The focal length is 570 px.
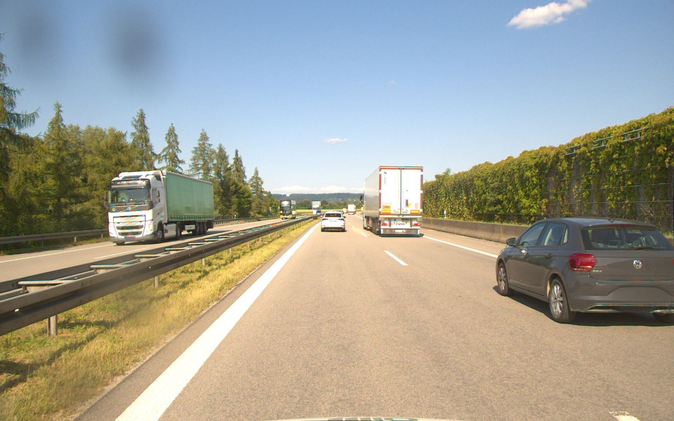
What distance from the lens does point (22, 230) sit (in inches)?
1303

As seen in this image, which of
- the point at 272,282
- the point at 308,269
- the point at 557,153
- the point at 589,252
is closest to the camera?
the point at 589,252

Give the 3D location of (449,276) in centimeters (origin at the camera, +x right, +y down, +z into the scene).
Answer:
(250, 155, 1320)

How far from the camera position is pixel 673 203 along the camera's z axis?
17758 millimetres

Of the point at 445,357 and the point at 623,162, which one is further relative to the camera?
the point at 623,162

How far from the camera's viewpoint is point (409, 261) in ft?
57.1

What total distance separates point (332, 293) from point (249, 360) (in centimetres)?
465

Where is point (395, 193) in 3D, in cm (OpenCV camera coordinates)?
(307, -73, 3288)

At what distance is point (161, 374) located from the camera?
207 inches

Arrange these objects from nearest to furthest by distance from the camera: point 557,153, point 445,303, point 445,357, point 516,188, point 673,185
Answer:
point 445,357 < point 445,303 < point 673,185 < point 557,153 < point 516,188

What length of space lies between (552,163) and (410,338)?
22074mm

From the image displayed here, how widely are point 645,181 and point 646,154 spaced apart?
2.95ft

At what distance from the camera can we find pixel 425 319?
26.6 ft

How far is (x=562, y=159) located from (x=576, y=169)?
0.97 metres

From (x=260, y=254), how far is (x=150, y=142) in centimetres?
4467

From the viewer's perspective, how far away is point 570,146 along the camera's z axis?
80.1ft

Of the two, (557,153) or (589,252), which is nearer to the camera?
(589,252)

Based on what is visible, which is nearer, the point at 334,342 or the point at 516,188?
the point at 334,342

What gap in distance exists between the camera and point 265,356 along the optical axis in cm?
590

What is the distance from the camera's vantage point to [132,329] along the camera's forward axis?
698 centimetres

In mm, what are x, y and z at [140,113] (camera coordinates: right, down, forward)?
(-20768, -9169, 58226)

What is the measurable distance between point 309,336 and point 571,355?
2.97m

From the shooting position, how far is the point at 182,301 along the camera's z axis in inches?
345
